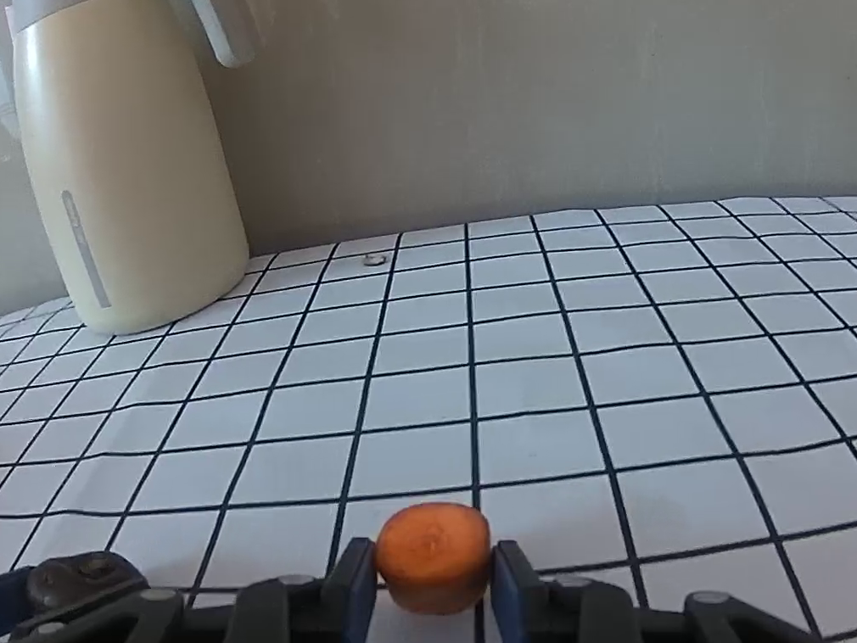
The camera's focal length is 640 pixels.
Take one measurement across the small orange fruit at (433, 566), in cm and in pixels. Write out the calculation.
Real size ≈ 2.6 cm
Opposite edges: (433, 502), (433, 614)
Size in pixels = 614 - 502 = 112 px
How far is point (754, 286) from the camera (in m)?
0.304
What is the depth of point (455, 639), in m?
0.166
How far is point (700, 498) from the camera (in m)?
0.193
